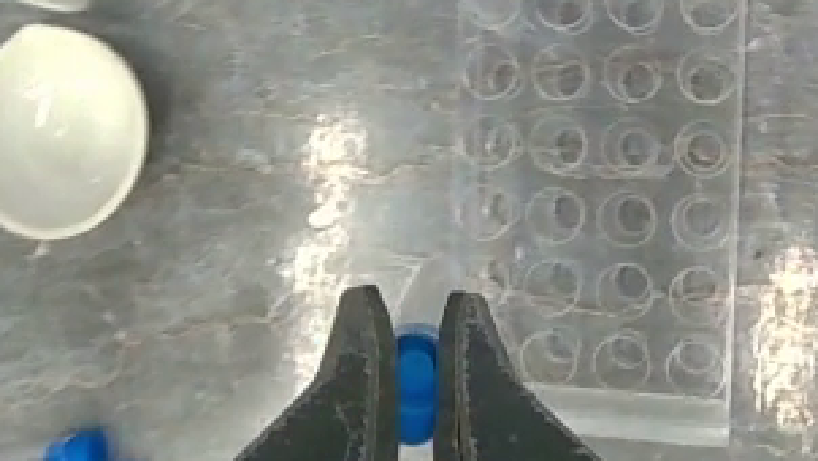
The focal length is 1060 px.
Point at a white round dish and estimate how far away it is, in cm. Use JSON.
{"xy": [55, 112], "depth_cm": 33.3}
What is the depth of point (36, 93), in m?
0.333
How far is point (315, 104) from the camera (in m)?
0.330
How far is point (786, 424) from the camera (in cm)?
29.7
